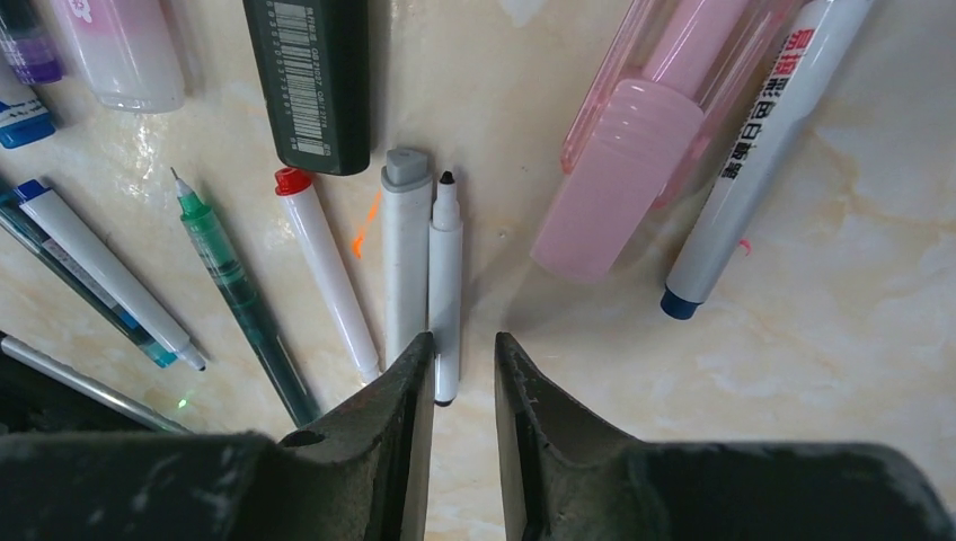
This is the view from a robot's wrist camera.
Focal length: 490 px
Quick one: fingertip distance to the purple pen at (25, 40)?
0.138 m
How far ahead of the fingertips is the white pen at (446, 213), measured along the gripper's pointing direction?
0.013 m
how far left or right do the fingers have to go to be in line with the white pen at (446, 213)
left 0.004 m
